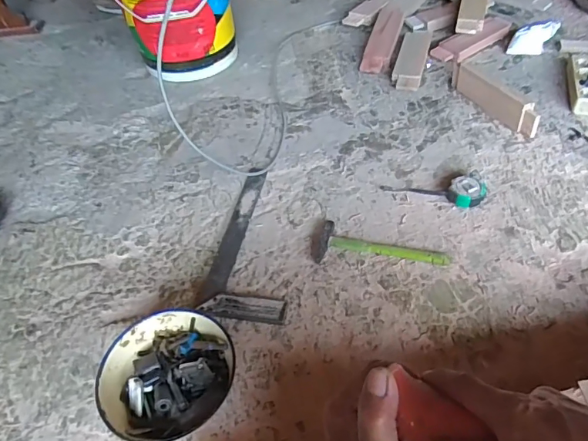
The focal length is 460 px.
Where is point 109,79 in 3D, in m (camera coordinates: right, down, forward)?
(-0.521, -0.401, 1.347)

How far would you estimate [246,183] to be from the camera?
0.992 m

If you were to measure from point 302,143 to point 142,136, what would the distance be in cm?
40.8

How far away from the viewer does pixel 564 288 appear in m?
0.744

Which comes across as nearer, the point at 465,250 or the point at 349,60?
the point at 465,250

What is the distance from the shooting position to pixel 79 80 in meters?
1.368

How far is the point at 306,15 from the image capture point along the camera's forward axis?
146.9 centimetres

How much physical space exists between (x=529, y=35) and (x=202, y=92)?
89.3 cm

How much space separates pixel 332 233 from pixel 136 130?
1.996ft

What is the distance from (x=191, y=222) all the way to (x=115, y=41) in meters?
0.863

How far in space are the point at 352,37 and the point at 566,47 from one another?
1.915 feet

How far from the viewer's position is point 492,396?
0.920 ft

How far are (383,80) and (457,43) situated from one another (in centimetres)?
22.9

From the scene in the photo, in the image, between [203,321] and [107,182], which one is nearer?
[203,321]

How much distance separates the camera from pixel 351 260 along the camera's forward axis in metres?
0.834

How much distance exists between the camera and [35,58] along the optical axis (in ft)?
4.862

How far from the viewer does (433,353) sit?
2.315 ft

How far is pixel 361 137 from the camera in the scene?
3.430 ft

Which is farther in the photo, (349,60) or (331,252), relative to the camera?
(349,60)

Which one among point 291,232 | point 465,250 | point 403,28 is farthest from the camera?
point 403,28

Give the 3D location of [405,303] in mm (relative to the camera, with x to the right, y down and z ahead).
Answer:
(189, 140, 764)

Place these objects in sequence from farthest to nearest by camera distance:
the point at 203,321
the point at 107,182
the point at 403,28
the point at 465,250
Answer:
the point at 403,28 > the point at 107,182 > the point at 465,250 > the point at 203,321

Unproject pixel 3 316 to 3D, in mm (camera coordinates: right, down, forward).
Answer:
(-505, 168, 846)
